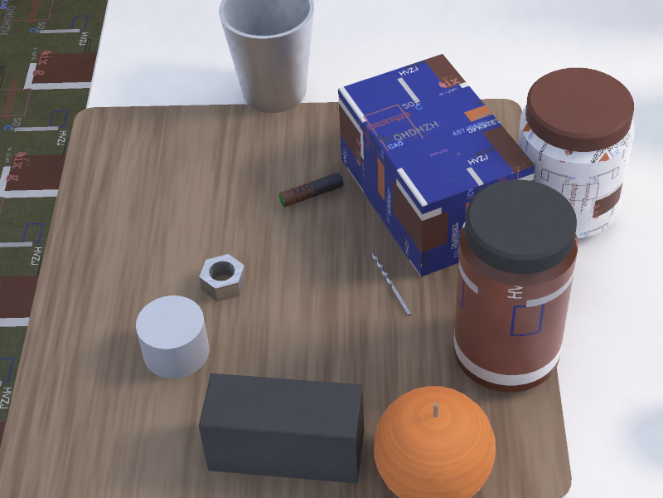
Looking at this photo, what's the depth of the jar at (580,141)?
a. 51.4 cm
b. 105.8 cm
c. 73.7 cm
c.
How far away from the viewer does the cylinder at (172,336) sit?
a. 72.6 cm
b. 38.3 cm
a.
How far does the cylinder at (172,336) sit from the jar at (580,141)?
a. 9.8 cm
b. 27.0 cm
c. 16.3 cm
d. 5.9 cm
b.
The surface at (404,404) is it farther from camera than the surface at (157,215)?
a. No
b. Yes
a.
whether the surface at (416,449) is farther from the viewer than the surface at (326,24)
a. Yes
b. No
b.
